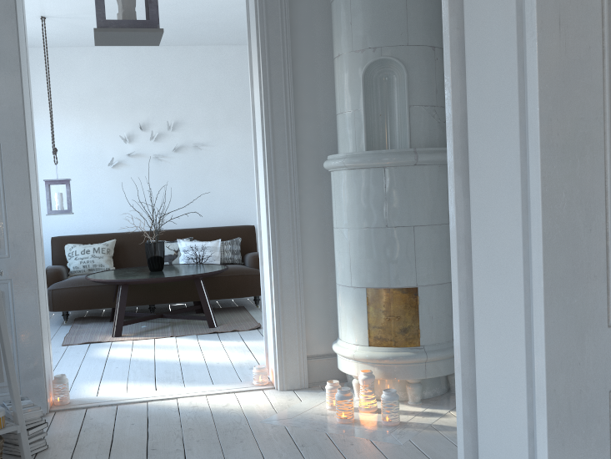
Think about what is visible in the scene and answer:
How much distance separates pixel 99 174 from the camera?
7.93m

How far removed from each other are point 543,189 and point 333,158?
9.13ft

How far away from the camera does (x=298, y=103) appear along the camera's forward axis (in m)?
4.32

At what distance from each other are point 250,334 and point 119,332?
1.15 metres

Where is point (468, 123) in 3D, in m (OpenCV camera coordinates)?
(0.34, -0.22, 1.58)

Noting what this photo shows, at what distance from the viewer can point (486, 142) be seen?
4.80 ft

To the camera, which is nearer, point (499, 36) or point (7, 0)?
point (499, 36)

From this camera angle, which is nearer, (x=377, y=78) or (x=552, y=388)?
(x=552, y=388)

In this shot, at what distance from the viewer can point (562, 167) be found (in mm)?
1255

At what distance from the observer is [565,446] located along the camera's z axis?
128 centimetres

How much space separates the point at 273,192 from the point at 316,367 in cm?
107

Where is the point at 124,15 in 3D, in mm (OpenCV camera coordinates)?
(-605, -714, 2490)

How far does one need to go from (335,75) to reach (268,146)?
0.55 meters

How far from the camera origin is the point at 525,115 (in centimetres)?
134

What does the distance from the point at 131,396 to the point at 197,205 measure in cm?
407

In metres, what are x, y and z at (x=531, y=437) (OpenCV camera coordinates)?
(0.42, 0.39, 1.36)

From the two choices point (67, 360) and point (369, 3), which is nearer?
point (369, 3)

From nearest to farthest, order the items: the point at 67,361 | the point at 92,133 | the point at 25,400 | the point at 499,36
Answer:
the point at 499,36 < the point at 25,400 < the point at 67,361 < the point at 92,133

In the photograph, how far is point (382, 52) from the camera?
385cm

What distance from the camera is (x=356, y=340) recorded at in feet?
13.0

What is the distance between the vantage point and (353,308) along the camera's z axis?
3.97 meters

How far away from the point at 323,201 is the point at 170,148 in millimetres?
4092

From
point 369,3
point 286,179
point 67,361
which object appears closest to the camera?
point 369,3
